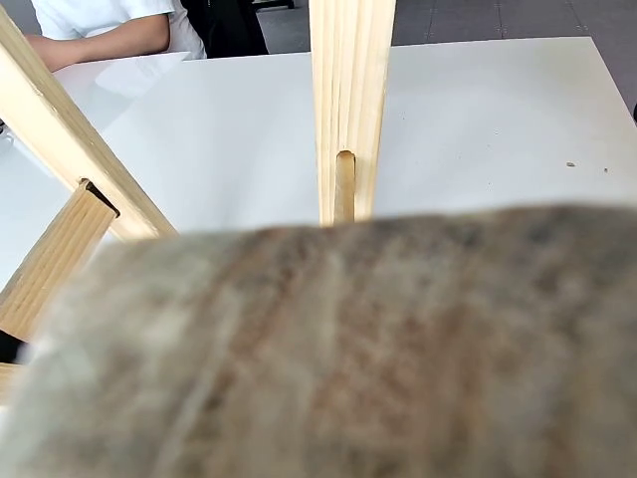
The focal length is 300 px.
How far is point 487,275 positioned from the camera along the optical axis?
5.4 centimetres

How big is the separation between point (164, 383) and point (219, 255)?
27mm

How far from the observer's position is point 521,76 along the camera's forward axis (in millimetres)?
401

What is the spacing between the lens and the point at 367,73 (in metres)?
0.08

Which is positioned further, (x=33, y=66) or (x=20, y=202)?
(x=20, y=202)

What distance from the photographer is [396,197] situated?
1.030 feet

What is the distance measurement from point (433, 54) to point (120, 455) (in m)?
0.57

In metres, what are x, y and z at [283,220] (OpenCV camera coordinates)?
(-0.049, -0.041, 0.318)

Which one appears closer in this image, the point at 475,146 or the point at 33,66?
the point at 33,66

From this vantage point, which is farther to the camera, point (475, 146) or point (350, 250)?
point (475, 146)

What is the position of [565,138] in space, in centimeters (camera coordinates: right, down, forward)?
(25.6, -13.1, 32.7)

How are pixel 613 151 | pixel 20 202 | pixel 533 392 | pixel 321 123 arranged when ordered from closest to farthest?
pixel 533 392
pixel 321 123
pixel 613 151
pixel 20 202

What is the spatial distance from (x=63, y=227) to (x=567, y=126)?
1.489ft

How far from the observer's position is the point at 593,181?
0.954 feet

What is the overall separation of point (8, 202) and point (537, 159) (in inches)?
25.68

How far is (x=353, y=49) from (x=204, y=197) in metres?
0.32

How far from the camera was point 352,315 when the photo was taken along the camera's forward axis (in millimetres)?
45

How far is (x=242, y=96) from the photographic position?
1.566 feet

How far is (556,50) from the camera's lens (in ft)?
1.40

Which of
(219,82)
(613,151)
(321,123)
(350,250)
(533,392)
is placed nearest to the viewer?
(533,392)

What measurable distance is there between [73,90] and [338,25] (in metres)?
0.76

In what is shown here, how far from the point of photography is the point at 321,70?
0.253ft

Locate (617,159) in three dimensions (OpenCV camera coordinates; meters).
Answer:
(0.291, -0.101, 0.302)
